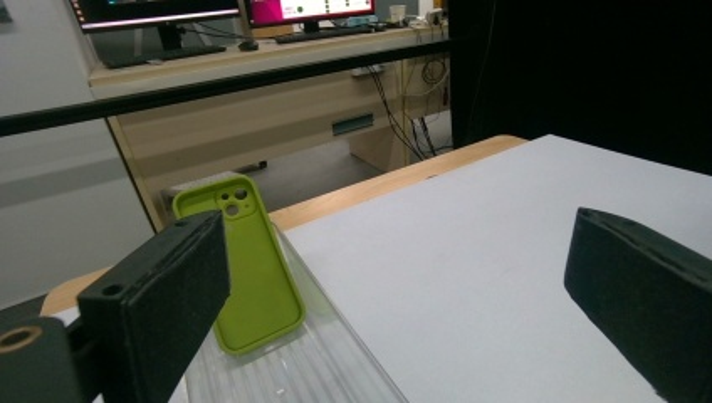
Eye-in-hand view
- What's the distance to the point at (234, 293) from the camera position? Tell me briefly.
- The depth is 12.5 in.
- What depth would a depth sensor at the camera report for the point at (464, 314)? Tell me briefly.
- Approximately 12.7 in.
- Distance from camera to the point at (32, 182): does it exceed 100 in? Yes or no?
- no
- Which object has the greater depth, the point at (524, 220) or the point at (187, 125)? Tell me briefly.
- That would be the point at (187, 125).
